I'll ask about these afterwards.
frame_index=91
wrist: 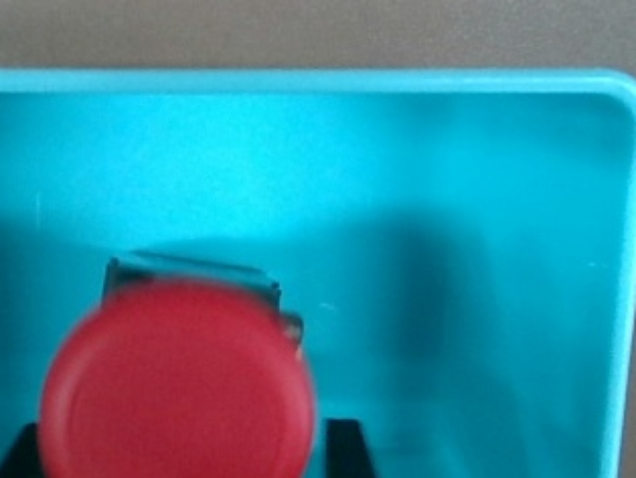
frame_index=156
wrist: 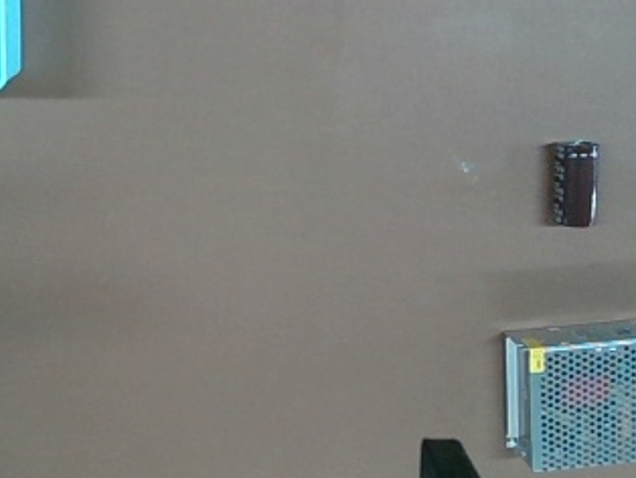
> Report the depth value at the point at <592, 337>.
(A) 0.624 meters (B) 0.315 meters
A
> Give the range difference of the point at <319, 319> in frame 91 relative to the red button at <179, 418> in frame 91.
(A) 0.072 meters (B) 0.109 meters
A
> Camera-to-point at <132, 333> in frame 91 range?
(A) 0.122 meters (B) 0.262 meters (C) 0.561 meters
A
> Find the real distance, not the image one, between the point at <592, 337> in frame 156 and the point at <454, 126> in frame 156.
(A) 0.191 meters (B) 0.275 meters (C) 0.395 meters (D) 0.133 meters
A
